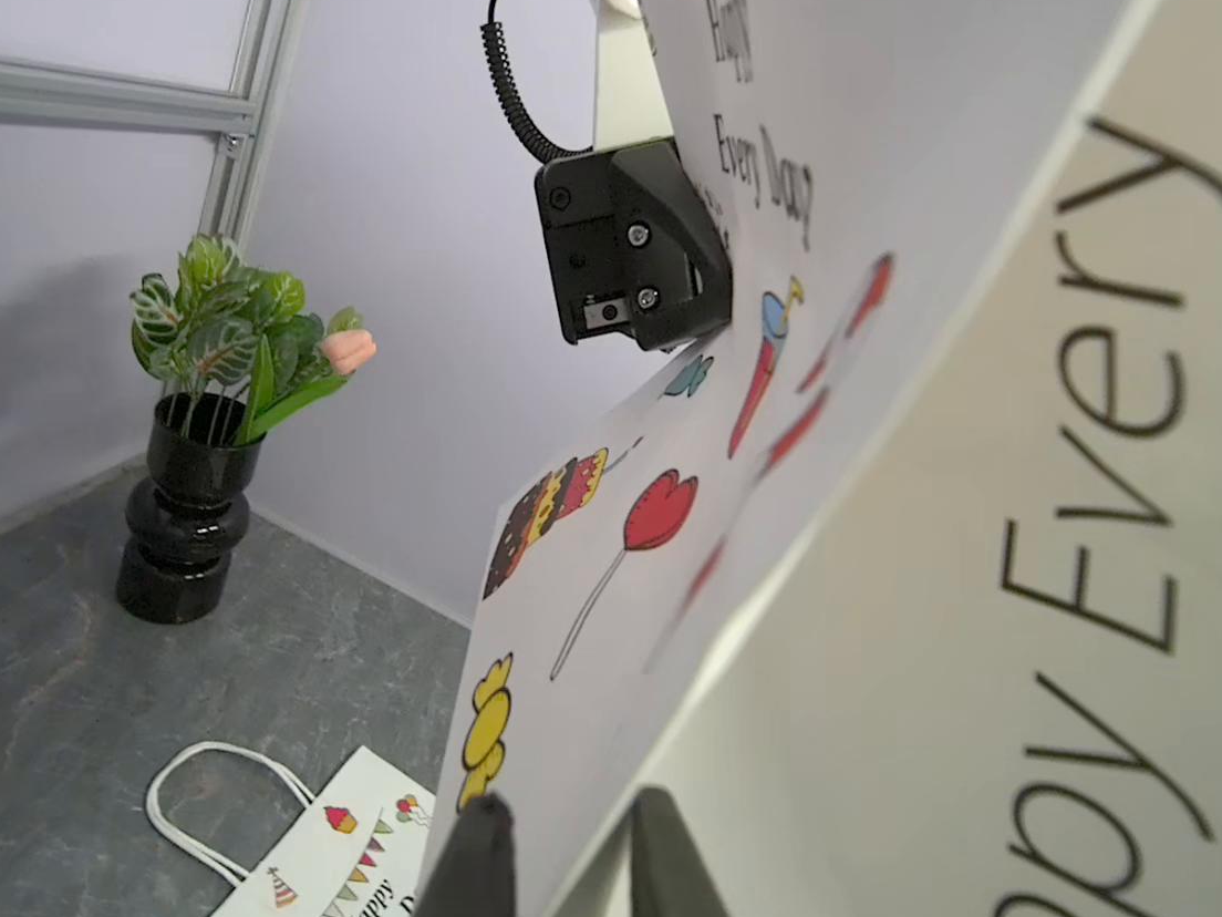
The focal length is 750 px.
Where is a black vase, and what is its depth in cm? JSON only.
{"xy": [184, 516], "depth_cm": 64.8}
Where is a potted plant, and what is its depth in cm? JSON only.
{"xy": [244, 354], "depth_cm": 63.6}
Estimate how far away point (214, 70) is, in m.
0.74
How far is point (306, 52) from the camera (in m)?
0.77
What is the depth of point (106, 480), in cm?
80.1
